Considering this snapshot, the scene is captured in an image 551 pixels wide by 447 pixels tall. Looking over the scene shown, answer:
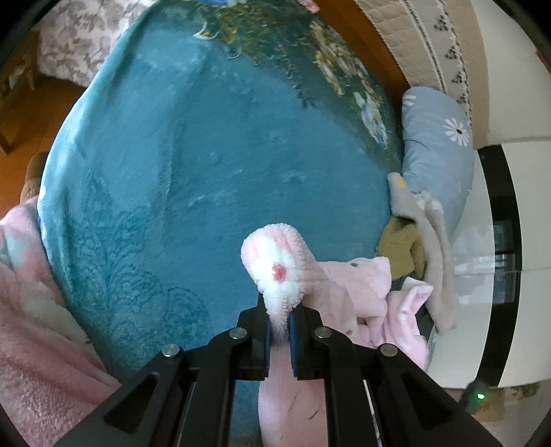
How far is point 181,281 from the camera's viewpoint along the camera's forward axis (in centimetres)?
13.7

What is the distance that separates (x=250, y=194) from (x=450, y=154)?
0.84m

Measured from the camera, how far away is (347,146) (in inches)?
13.84

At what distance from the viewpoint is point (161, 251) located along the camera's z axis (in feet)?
0.43

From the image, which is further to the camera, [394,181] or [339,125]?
[394,181]

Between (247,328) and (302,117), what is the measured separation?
264mm

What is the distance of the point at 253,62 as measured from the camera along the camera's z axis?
20.9 centimetres

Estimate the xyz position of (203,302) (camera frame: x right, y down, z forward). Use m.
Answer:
(-0.054, 0.058, 0.146)

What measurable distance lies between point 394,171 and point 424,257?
30.3 cm

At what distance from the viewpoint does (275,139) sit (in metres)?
0.22

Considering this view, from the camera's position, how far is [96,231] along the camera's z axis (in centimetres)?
10.1

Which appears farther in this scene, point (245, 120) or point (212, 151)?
point (245, 120)

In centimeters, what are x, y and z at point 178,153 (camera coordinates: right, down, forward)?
(-7.2, -5.3, 14.4)

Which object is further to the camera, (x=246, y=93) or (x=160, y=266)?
(x=246, y=93)

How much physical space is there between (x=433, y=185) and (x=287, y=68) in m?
0.64

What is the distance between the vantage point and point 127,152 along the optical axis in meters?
0.12

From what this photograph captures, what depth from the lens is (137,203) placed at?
122 mm
